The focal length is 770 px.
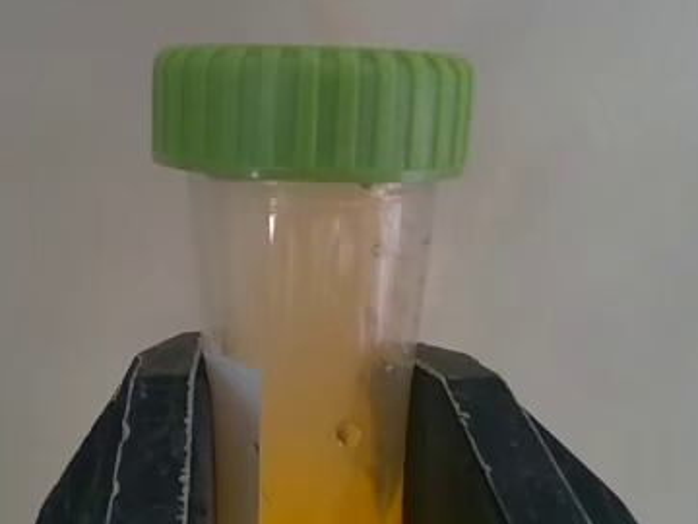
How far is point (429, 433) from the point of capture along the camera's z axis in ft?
0.28

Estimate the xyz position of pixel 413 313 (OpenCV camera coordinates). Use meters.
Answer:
(0.007, 0.006, 0.090)

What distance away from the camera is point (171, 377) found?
0.08 meters

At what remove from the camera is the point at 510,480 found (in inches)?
2.70

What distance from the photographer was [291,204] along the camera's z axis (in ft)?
0.25

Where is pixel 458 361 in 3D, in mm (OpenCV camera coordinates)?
(12, 11, 89)

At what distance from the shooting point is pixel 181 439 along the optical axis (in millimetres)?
69

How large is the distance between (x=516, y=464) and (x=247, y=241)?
3.3 cm

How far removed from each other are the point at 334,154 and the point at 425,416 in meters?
0.03

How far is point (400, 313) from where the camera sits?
84 mm

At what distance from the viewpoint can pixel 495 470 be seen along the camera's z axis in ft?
0.23

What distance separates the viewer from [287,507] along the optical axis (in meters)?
0.08

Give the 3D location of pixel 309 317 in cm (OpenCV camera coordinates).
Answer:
(-0.4, 0.6, 7.8)

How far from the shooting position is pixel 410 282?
86mm
